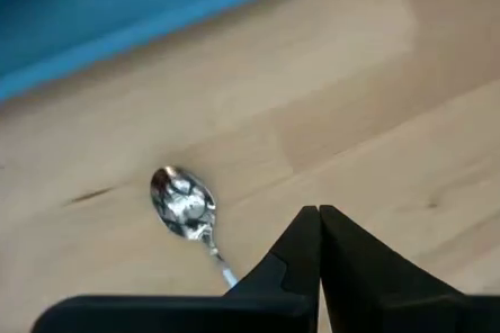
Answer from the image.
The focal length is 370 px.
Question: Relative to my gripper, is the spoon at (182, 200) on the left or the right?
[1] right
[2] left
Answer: [2] left

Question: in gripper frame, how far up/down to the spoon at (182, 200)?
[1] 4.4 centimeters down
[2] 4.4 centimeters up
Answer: [1] 4.4 centimeters down

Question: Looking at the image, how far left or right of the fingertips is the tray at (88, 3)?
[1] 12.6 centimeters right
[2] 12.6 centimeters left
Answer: [2] 12.6 centimeters left

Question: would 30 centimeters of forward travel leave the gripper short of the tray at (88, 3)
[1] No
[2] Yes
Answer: [1] No

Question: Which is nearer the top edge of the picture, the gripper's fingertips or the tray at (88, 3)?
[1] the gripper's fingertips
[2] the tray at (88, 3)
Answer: [2] the tray at (88, 3)

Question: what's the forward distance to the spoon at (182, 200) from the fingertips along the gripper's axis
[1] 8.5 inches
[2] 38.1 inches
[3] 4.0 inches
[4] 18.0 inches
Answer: [3] 4.0 inches

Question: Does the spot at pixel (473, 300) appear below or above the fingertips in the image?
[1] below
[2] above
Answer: [1] below

